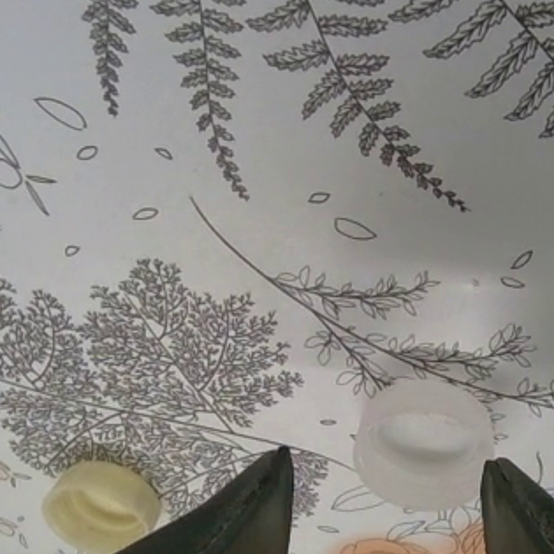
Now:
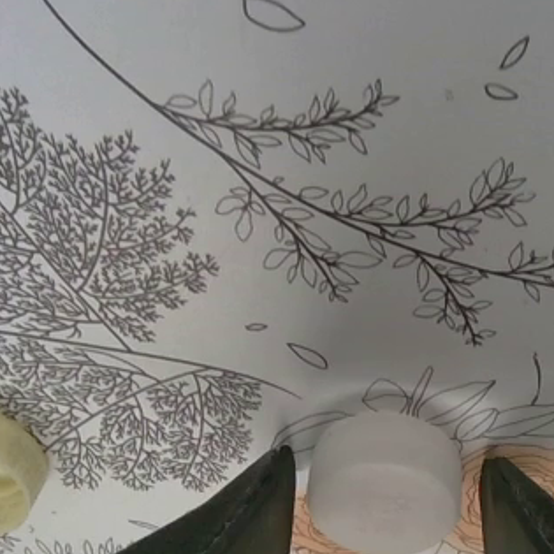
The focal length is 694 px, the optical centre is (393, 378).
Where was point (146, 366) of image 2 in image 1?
[243, 443]
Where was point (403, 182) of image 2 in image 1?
[441, 334]
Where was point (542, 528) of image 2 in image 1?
on the gripper
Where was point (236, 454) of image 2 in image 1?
[305, 509]
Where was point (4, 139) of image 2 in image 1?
[161, 293]
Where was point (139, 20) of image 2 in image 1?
[263, 228]
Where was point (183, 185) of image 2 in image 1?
[283, 328]
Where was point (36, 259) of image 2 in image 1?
[172, 368]
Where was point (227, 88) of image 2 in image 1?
[320, 270]
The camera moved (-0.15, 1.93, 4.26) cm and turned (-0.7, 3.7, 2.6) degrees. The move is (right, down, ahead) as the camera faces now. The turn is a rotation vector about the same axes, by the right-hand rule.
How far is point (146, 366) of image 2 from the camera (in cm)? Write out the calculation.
Match in image 1: (243, 443)
Lens distortion: small
Corrected for the turn = (243, 443) rotated by (0.7, -3.7, -2.6) degrees = (199, 443)
Parallax in y = 443 - 366 = 77 px
Pixels from centre = 443 - 378 = 65 px
Depth = (focal length * move down - pixels from centre * move ahead) / parallax = (694 * 1.93 - 65 * 4.26) / 77 = (1339.42 - 276.9) / 77 = 1062.52 / 77 = 13.8 cm
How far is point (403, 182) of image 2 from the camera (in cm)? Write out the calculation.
Match in image 1: (441, 334)
Lens distortion: small
Corrected for the turn = (441, 334) rotated by (0.7, -3.7, -2.6) degrees = (394, 324)
Parallax in y = 324 - 182 = 142 px
Pixels from centre = 324 - 378 = -54 px
Depth = (focal length * move down - pixels from centre * move ahead) / parallax = (694 * 1.93 - (-54) * 4.26) / 142 = (1339.42 - (-230.04)) / 142 = 1569.46 / 142 = 11.1 cm
